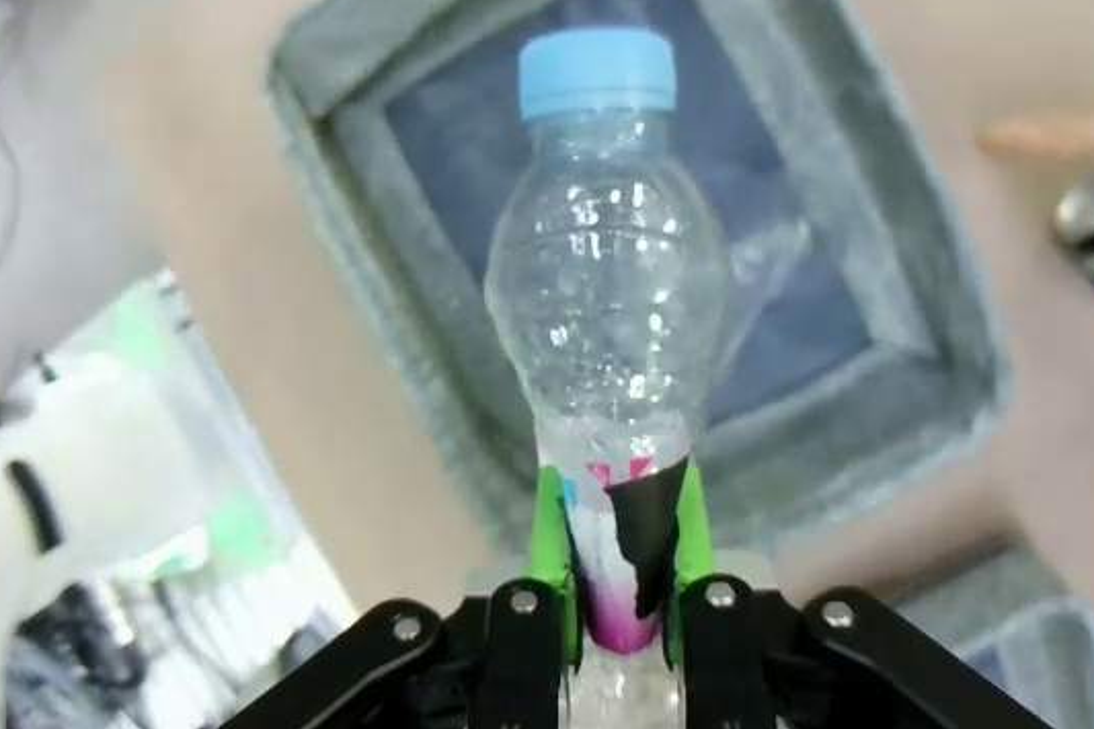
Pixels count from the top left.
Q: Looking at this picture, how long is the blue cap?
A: 1.2 inches
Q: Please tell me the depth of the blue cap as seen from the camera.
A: 5.2 inches
